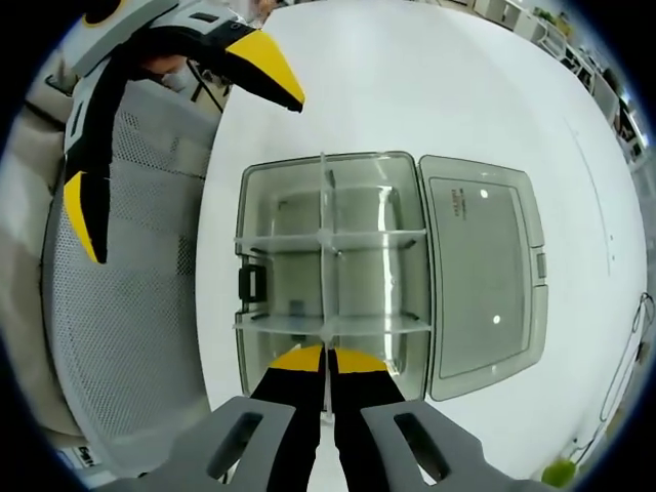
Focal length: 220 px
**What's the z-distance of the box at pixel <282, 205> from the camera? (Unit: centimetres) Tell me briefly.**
The distance from the camera to the box at pixel <282, 205> is 17.9 centimetres.

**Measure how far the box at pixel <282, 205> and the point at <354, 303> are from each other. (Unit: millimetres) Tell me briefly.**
The straight-line distance between the box at pixel <282, 205> and the point at <354, 303> is 100 millimetres.

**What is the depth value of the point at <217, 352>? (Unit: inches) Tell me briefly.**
The point at <217, 352> has a depth from the camera of 6.7 inches.

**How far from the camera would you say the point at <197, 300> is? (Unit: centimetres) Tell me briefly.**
The point at <197, 300> lies at roughly 18.0 centimetres from the camera.

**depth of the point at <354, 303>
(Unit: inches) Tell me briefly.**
The point at <354, 303> appears at a camera distance of 6.2 inches.

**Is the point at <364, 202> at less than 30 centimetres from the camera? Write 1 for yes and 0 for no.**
1

